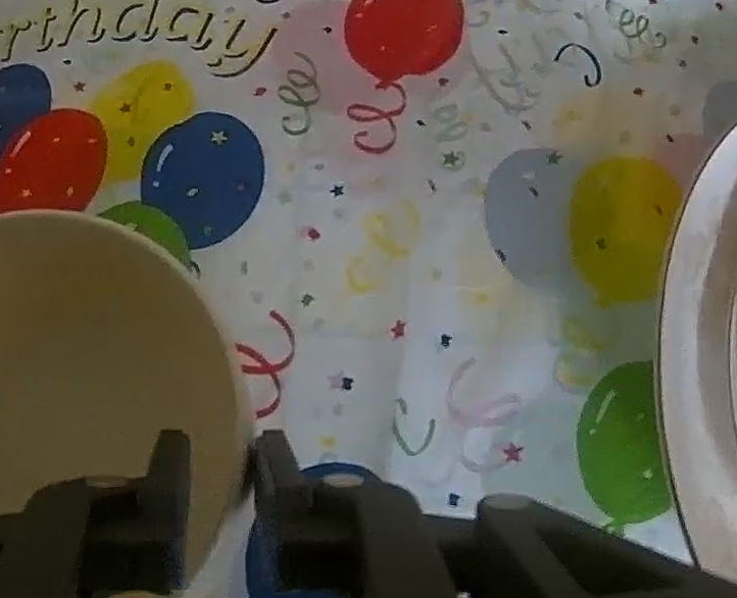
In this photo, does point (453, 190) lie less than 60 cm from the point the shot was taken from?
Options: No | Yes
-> Yes
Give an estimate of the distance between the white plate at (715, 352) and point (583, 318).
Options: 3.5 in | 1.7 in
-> 1.7 in
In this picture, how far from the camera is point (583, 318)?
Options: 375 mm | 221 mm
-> 221 mm
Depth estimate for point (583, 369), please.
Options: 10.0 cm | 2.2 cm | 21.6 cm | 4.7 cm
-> 21.6 cm
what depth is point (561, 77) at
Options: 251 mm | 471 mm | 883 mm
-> 251 mm
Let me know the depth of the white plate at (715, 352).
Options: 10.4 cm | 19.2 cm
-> 19.2 cm
